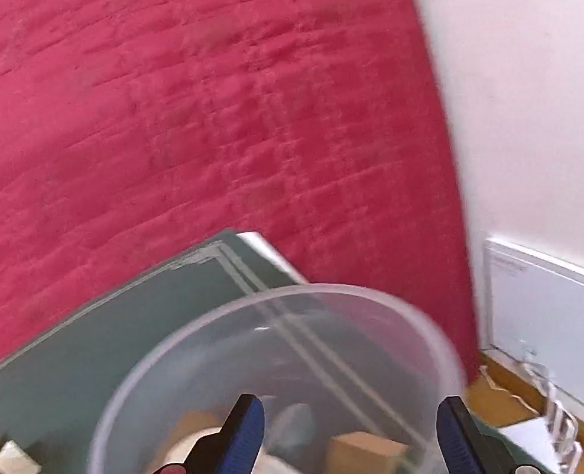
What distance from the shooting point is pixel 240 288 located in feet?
1.31

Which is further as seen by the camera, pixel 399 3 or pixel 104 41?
pixel 399 3

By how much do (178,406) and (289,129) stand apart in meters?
0.51

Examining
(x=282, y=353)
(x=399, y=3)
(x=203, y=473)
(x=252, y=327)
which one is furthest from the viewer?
(x=399, y=3)

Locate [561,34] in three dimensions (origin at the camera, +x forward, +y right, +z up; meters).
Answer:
(0.421, 0.419, 0.375)

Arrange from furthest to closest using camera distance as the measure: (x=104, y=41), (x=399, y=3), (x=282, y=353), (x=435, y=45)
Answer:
1. (x=435, y=45)
2. (x=399, y=3)
3. (x=104, y=41)
4. (x=282, y=353)

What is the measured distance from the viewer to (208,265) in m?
0.49

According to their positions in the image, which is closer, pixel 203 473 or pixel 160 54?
pixel 203 473

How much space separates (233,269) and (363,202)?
13.43 inches

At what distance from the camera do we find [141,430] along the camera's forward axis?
21.0 cm

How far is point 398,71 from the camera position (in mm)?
676

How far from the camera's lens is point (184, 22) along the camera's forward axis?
0.53 metres

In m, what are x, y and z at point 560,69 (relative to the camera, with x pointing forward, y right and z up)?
(0.455, 0.432, 0.319)

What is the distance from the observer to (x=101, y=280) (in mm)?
563

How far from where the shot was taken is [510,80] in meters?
0.56

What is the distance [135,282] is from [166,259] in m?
0.07

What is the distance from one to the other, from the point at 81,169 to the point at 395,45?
623mm

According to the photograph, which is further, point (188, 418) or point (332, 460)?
point (188, 418)

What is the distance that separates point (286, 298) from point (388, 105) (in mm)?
543

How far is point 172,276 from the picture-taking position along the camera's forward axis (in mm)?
510

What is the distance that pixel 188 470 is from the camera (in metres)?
0.07

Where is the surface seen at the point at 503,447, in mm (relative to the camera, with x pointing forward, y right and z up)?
(69, 53, -52)

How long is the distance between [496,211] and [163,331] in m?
0.71
